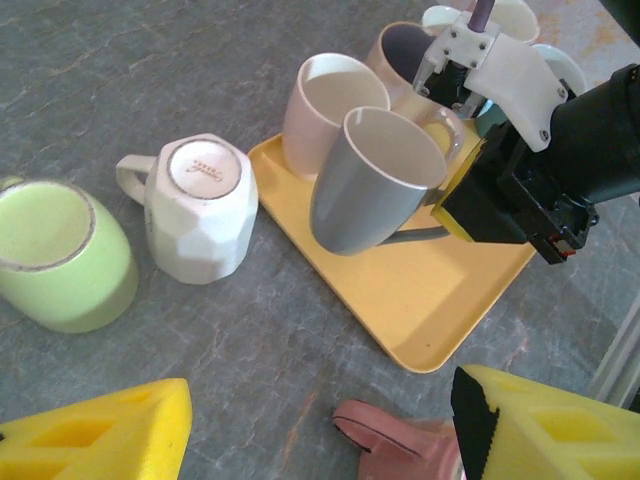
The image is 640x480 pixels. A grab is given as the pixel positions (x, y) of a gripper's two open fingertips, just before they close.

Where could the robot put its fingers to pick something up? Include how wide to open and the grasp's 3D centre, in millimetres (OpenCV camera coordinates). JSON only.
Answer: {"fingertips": [[132, 190], [266, 198]], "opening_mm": 90, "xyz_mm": [-78, -32, 274]}

